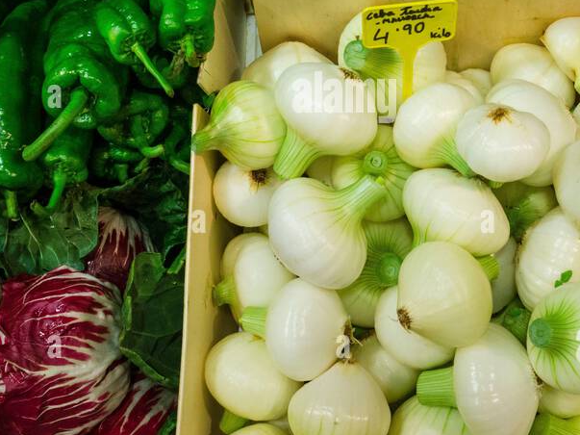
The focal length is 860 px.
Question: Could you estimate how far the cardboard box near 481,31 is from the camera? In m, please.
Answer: Around 0.616 m

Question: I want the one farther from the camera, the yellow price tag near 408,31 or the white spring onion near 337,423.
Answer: The yellow price tag

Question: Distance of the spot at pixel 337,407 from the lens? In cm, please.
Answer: Around 48.1 cm

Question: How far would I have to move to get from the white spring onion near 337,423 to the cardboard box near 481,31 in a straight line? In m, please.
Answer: Around 0.290 m

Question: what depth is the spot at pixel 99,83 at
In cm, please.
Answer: Around 54.2 cm

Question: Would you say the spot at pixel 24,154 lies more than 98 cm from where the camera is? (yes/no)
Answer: No

